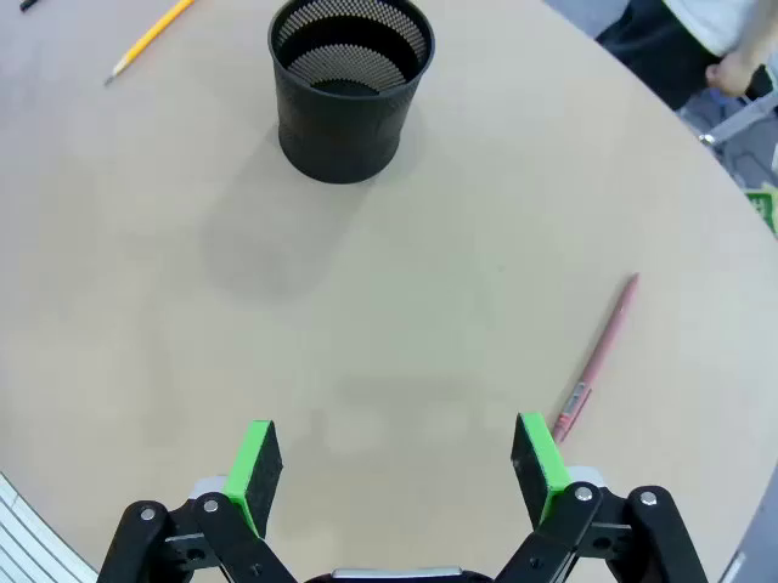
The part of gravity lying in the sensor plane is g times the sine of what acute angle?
13 deg
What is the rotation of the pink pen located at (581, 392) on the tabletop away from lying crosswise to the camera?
57 deg
